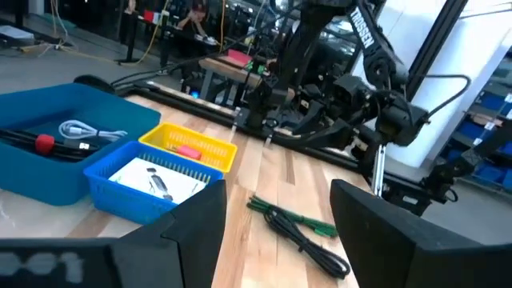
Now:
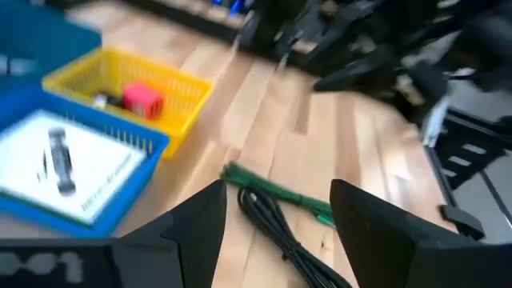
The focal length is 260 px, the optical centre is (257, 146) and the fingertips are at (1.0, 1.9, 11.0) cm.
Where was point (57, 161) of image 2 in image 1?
[157, 183]
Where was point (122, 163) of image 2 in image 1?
[194, 187]
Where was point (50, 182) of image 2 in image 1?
[157, 194]
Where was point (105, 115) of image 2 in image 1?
[180, 158]
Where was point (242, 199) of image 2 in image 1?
[267, 217]
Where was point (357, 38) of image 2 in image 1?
[324, 118]
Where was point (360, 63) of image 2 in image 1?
[329, 128]
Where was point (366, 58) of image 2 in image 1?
[332, 126]
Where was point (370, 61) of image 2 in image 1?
[335, 126]
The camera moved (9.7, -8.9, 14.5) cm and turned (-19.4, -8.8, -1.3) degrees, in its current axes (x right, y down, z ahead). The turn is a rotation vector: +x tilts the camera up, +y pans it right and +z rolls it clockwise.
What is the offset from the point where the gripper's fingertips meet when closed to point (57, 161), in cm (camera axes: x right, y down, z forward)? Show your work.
Match in image 1: (157, 183)
Lens distortion: small
Without the rotation = (157, 183) rotated by (19.4, 8.8, 1.3) degrees = (200, 92)
Disparity in x = 200 − 57 = 143 px
Pixels from centre = 200 − 257 = -57 px
Depth = (focal length × move right − pixels from centre × move ahead) / disparity = (260 × 9.7 − (-57) × 14.5) / 143 = (2522 − (-826.5)) / 143 = 3348.5 / 143 = 23.4 cm
Right of the camera ≈ -18.3 cm
Down from the camera ≈ 1.3 cm
Offset = (right, down, depth) − fingertips = (-18.3, 1.3, 23.4) − (1.0, 1.9, 11.0) = (-19.3, -0.6, 12.4) cm
If I closed now, would that point be between the fingertips? no
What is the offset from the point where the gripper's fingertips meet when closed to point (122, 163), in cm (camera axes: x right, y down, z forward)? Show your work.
Match in image 1: (194, 187)
Lens distortion: small
Without the rotation = (194, 187) rotated by (19.4, 8.8, 1.3) degrees = (235, 97)
Disparity in x = 235 − 122 = 113 px
Pixels from centre = 235 − 257 = -22 px
Depth = (focal length × move right − pixels from centre × move ahead) / disparity = (260 × 9.7 − (-22) × 14.5) / 113 = (2522 − (-319)) / 113 = 2841 / 113 = 25.1 cm
Right of the camera ≈ -13.2 cm
Down from the camera ≈ 1.7 cm
Offset = (right, down, depth) − fingertips = (-13.2, 1.7, 25.1) − (1.0, 1.9, 11.0) = (-14.2, -0.2, 14.1) cm
If I closed now, would that point be between the fingertips? no
